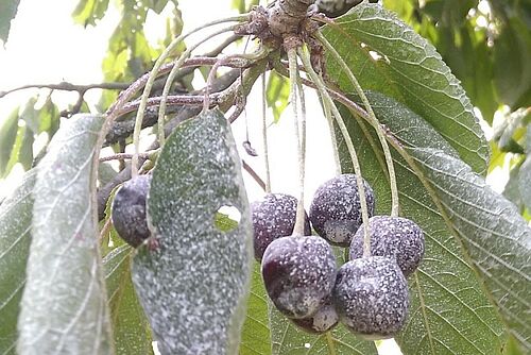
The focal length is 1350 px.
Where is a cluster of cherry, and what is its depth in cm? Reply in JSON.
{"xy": [319, 270], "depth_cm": 34.7}
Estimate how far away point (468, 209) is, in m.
0.414
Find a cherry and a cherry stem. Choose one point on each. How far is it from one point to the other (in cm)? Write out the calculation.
Cherry: pixel (372, 297), depth: about 34.8 cm
Cherry stem: pixel (347, 142), depth: about 39.3 cm
Gap across the image: about 4.1 cm
Depth gap = 39.3 - 34.8 = 4.5 cm
Distance = sqrt(gap across the image^2 + depth gap^2) = sqrt(4.1^2 + 4.5^2) = 6.1 cm
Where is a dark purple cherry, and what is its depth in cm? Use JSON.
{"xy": [298, 274], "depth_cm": 34.6}
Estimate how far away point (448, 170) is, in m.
0.422
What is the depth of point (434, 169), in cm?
42.9
